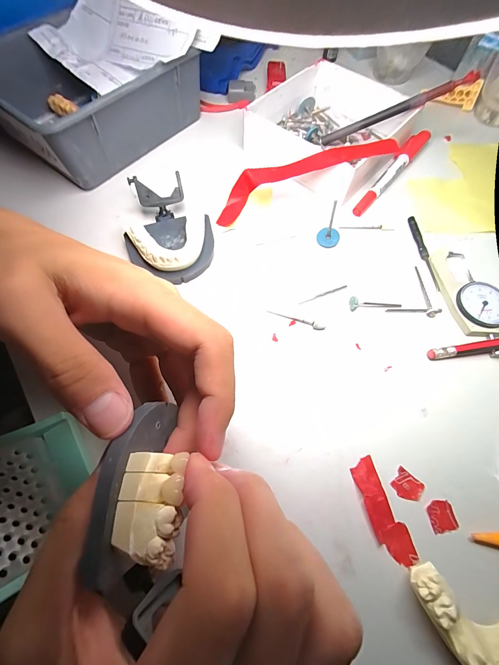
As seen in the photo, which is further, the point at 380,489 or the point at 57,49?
the point at 57,49

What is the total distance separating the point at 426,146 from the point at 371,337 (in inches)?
9.54

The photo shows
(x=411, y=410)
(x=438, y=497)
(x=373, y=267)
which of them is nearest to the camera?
(x=438, y=497)

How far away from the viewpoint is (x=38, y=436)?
175mm

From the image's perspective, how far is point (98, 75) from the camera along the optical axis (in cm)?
27.2

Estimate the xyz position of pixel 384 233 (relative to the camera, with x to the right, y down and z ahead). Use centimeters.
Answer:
(12.1, -8.9, 25.8)

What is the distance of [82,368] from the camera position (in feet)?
0.351

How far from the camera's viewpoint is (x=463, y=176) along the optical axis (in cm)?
28.8

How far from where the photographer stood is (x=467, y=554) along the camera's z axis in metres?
0.162

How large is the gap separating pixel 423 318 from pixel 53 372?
240 mm

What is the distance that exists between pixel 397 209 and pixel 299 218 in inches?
3.61

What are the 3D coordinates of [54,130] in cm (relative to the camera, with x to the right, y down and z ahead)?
(-14.6, -15.1, 21.5)

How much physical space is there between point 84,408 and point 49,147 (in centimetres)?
24.6

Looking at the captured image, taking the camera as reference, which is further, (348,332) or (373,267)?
(373,267)

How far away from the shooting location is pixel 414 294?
23.1cm

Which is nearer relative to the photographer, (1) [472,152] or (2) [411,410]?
(2) [411,410]

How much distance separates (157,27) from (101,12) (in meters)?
0.077

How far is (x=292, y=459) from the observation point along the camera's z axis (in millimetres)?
182

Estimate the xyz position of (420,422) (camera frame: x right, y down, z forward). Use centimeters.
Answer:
(11.5, 6.0, 19.2)

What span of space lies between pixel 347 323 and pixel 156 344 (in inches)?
5.60

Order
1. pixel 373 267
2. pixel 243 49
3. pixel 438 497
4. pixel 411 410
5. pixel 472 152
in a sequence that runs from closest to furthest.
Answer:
pixel 438 497
pixel 411 410
pixel 373 267
pixel 472 152
pixel 243 49

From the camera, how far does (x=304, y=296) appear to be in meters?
0.229

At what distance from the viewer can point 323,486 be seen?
0.176m
